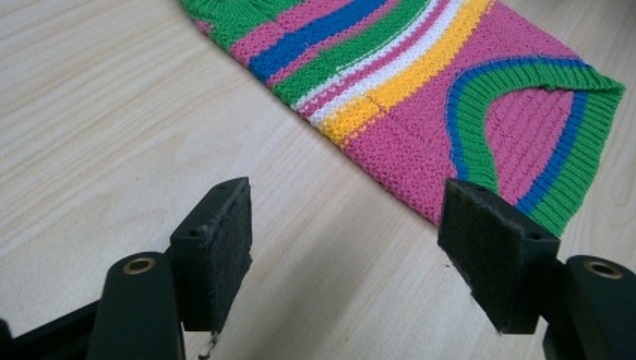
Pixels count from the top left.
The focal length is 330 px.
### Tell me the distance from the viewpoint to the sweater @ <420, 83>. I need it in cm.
Roughly 18 centimeters.

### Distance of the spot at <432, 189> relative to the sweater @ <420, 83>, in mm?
64 millimeters

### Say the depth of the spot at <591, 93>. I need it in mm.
Looks like 193 millimeters.

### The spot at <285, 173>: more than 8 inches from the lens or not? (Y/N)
N

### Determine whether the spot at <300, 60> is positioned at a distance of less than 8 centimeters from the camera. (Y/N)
N

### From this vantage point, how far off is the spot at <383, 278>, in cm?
Somewhere near 13 centimeters.

